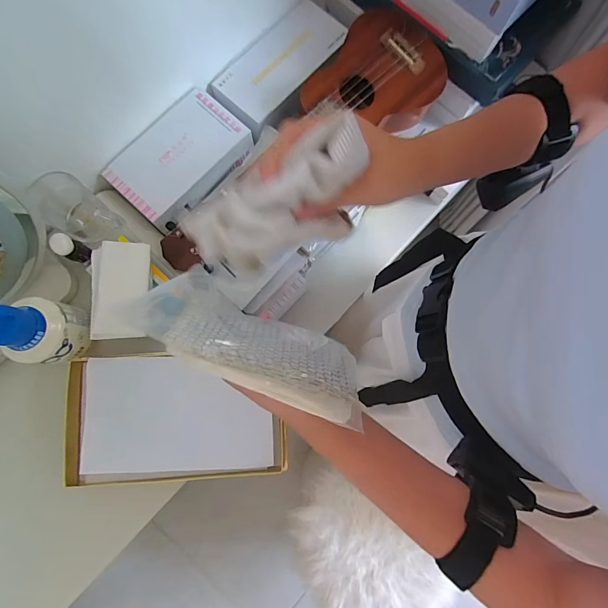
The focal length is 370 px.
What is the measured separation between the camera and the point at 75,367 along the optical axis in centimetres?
48.7

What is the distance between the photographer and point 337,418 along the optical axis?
28.3cm

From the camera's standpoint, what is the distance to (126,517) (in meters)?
0.54

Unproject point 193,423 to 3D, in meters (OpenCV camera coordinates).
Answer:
(-0.146, 0.159, 0.492)

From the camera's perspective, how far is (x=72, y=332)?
454 mm

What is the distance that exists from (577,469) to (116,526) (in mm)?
583

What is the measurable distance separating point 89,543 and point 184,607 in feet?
3.23

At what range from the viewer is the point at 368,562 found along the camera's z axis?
77.9 centimetres

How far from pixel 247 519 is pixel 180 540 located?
9.60 inches

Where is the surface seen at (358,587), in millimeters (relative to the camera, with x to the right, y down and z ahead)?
(116, 603, 788)

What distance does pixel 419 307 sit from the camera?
402mm

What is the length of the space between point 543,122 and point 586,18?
0.52m

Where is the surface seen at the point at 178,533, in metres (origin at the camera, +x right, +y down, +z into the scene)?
(-0.450, 0.819, 1.321)

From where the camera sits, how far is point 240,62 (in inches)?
23.47

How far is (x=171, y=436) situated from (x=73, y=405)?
0.448 ft

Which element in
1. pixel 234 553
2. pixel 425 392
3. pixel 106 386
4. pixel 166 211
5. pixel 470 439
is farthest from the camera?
pixel 234 553

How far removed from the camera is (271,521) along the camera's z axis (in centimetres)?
141.2

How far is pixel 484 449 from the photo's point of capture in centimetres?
34.0

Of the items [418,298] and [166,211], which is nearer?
[418,298]

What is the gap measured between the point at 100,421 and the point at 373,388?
360 mm

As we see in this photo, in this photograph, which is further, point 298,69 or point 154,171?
point 298,69

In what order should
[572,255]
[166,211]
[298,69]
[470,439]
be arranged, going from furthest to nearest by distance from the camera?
1. [298,69]
2. [166,211]
3. [470,439]
4. [572,255]
